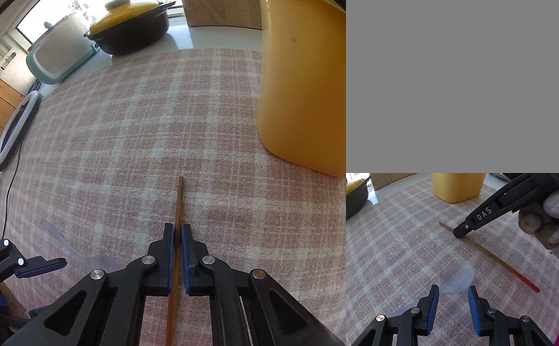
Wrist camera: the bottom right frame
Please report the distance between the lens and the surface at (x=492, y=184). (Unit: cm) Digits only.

35.1

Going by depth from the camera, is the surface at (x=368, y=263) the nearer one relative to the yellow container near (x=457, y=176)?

Yes

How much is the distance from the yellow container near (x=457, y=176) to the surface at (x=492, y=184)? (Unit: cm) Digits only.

24.0

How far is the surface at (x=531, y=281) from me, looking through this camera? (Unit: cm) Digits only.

16.5

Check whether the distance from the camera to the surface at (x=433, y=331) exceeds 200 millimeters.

No

